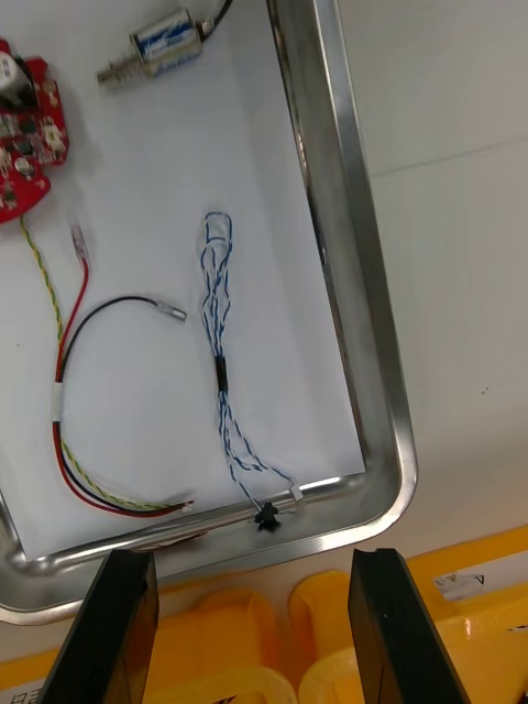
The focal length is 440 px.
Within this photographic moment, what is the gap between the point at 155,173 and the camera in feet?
0.73

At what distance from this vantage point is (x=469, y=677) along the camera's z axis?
1.007 feet

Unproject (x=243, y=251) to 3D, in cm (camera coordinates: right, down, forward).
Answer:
(-0.6, -5.4, 23.5)

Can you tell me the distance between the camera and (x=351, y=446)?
0.26 m

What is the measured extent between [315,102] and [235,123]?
0.04 metres

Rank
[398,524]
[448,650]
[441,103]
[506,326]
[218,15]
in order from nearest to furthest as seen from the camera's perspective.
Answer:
[218,15], [441,103], [506,326], [398,524], [448,650]

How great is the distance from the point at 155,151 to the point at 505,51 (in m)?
0.19

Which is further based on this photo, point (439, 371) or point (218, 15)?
point (439, 371)

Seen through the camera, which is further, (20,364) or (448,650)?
(448,650)

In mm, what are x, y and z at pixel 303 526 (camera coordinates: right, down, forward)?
(28, 101, 250)

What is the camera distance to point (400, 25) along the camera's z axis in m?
0.22

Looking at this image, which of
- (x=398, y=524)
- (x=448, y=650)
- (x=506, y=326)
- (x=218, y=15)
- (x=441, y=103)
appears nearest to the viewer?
(x=218, y=15)

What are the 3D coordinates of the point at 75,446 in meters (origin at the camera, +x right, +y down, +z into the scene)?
(-0.103, 0.054, 0.249)

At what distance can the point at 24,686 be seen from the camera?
0.25m

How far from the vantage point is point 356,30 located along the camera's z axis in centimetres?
22.1

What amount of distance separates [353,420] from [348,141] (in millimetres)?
152

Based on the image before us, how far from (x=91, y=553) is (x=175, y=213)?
0.672ft

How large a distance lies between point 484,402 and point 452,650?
18.2 centimetres

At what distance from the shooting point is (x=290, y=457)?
0.857ft

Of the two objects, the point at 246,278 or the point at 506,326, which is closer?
the point at 246,278

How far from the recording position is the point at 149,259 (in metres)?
0.23

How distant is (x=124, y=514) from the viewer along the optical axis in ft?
0.85

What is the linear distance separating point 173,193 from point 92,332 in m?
0.09
